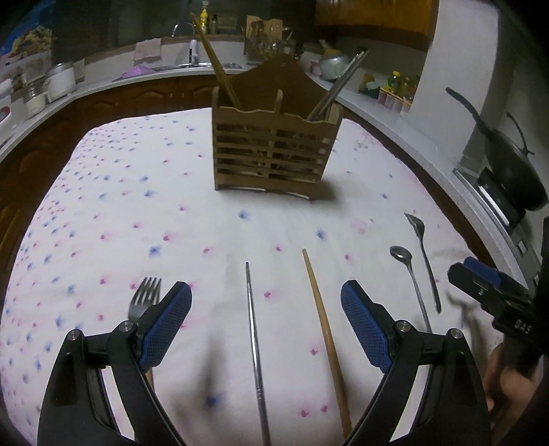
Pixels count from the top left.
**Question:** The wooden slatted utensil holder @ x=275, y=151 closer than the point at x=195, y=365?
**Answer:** no

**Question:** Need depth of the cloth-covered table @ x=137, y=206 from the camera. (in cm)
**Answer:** 24.1

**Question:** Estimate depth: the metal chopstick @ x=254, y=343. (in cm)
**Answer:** 15.7

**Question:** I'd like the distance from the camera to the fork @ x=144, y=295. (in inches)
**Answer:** 6.6

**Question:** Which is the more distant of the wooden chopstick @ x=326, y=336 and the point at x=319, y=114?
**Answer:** point at x=319, y=114

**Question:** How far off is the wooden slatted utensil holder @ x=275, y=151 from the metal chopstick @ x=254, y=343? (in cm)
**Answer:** 20.6

